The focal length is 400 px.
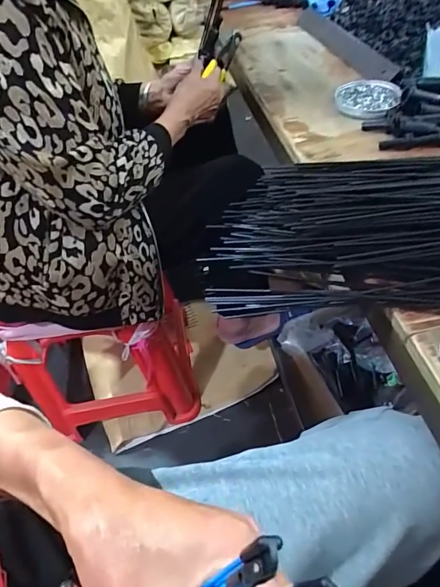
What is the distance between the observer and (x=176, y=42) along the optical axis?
75.76 inches

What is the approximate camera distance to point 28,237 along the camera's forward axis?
57.3cm

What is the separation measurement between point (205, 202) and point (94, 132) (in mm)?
247

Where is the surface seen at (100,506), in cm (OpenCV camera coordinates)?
(-5.7, 10.1, 19.3)

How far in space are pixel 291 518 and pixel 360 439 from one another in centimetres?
8.6

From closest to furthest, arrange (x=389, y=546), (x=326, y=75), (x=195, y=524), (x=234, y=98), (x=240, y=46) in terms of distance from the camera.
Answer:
(x=195, y=524)
(x=389, y=546)
(x=326, y=75)
(x=240, y=46)
(x=234, y=98)

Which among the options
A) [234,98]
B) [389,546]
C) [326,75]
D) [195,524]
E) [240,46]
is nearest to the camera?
[195,524]

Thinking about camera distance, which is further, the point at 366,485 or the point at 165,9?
the point at 165,9

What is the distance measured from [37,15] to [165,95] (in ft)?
1.235

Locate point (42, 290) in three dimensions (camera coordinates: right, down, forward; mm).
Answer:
(-268, -5, 611)

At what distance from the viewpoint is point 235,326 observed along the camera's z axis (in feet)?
3.093

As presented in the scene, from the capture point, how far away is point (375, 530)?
31.1 centimetres

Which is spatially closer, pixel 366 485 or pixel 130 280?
pixel 366 485

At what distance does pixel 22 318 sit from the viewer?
68.6 cm

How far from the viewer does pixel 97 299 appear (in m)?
0.668

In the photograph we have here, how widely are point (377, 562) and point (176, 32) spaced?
215.4 centimetres

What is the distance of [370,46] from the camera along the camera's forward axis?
0.662m

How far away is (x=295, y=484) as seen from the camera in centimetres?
33.4

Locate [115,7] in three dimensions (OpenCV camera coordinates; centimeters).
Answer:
(-41.9, -114.7, 162.4)

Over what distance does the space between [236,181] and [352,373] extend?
504 millimetres

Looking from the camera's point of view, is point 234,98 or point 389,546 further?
point 234,98

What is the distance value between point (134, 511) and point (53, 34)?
49.7 centimetres

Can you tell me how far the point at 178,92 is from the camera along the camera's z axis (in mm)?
620
